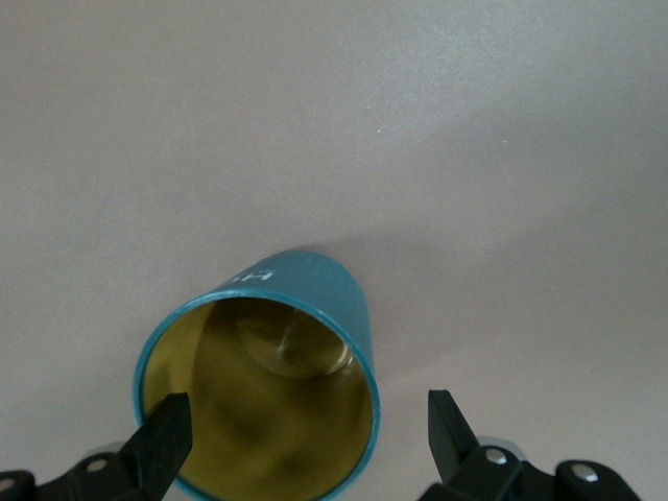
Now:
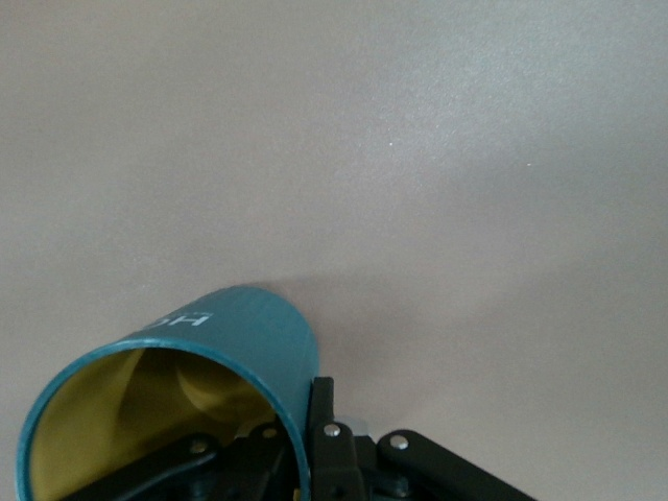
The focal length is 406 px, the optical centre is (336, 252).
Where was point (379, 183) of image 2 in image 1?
[370, 167]
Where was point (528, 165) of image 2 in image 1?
[504, 142]
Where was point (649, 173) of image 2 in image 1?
[611, 142]
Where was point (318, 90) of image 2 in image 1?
[309, 85]
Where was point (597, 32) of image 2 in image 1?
[559, 15]
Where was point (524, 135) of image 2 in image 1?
[499, 114]
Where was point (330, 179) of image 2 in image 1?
[325, 167]
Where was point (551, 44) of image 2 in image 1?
[518, 28]
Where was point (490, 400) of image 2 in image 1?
[482, 354]
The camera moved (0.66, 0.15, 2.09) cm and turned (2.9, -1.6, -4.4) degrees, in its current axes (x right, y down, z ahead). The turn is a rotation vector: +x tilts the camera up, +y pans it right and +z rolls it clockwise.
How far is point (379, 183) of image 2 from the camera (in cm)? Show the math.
Match in image 1: (370, 167)
Lens distortion: small
Without the rotation = (370, 167) rotated by (-2.9, 1.6, 4.4) degrees = (387, 191)
Shift in x = 387 - 379 = 8 px, too small to triangulate
Depth ≈ 20.3 cm
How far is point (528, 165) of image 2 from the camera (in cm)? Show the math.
Match in image 1: (504, 142)
Lens distortion: small
Without the rotation = (504, 142) rotated by (-2.9, 1.6, 4.4) degrees = (523, 176)
Shift in y = 176 - 165 = 11 px
Pixels from centre = 176 - 252 = -76 px
Depth = (focal length * move down - pixels from centre * move ahead) / shift = (406 * 0.15 - (-76) * 2.09) / 11 = (60.9 - (-158.84)) / 11 = 219.74 / 11 = 20.0 cm
